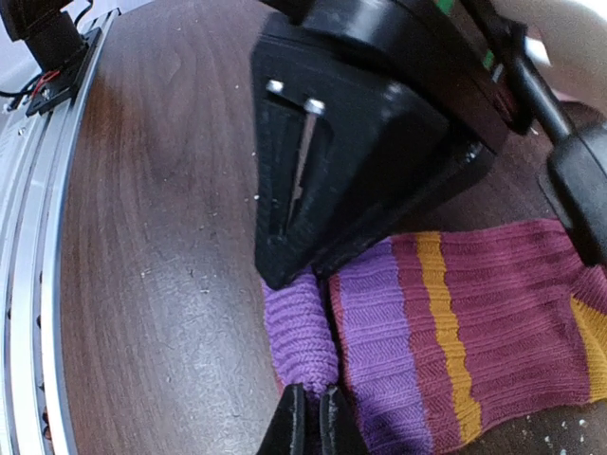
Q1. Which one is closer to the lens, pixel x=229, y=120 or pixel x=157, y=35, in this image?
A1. pixel x=229, y=120

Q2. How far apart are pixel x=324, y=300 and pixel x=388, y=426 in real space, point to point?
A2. 49 mm

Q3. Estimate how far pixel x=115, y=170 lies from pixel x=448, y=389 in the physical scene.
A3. 205 mm

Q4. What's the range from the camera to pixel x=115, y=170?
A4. 173 mm

